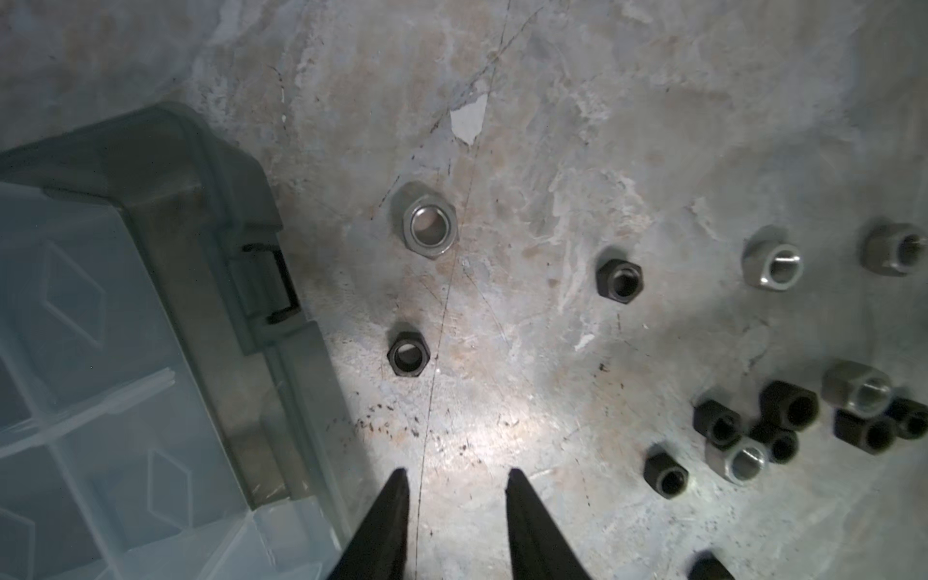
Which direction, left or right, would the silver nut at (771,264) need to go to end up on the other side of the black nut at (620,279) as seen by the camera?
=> left
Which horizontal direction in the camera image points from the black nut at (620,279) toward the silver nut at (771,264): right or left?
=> right
